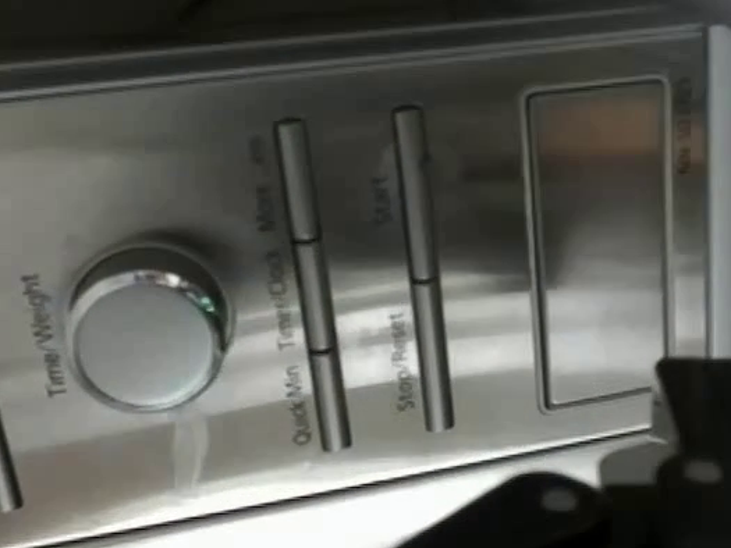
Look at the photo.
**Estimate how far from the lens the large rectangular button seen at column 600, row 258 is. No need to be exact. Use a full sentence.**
The large rectangular button seen at column 600, row 258 appears at a camera distance of 21 centimetres.

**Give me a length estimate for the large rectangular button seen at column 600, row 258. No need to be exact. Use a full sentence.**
Along its longest axis, the large rectangular button seen at column 600, row 258 measures 7 centimetres.

